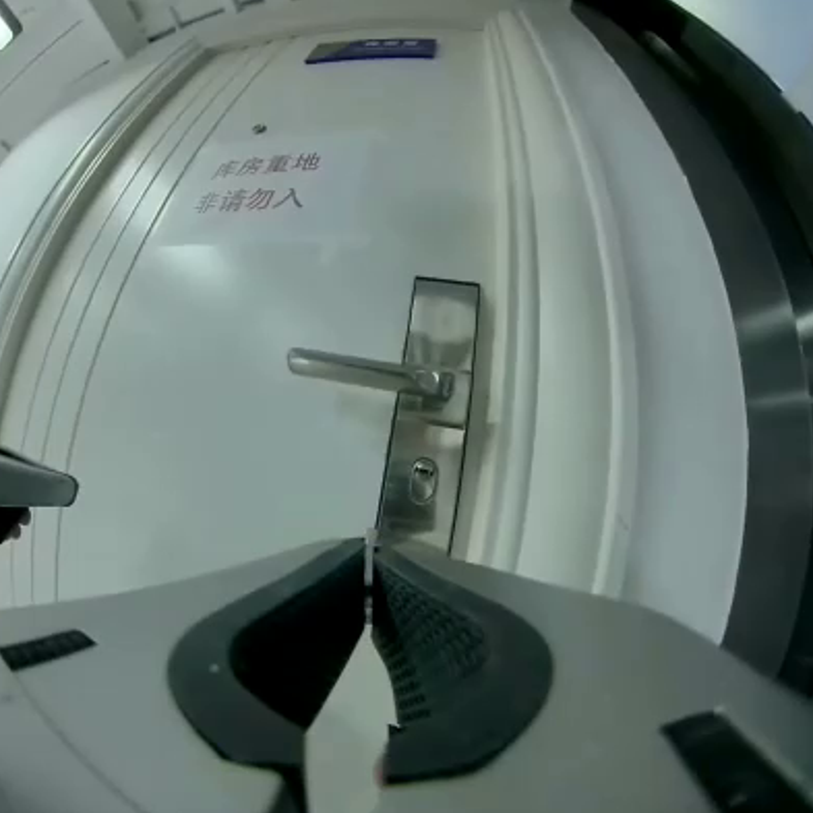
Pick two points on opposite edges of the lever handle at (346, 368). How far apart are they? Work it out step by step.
Physical size ≈ 13.3 cm
Opposite edges: (287, 357), (454, 388)
Apparent size = sqrt((454 - 287)^2 + (388 - 357)^2) = 170 px
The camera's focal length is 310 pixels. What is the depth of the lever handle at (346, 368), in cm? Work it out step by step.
Depth = focal length * physical size / apparent size = 310 * 13.3 / 170 = 24.3 cm
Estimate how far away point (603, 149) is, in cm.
31.7
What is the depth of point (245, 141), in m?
0.432
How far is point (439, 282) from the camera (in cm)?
32.0
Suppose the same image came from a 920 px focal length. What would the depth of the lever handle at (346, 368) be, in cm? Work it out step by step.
Depth = focal length * physical size / apparent size = 920 * 13.3 / 170 = 72.0 cm
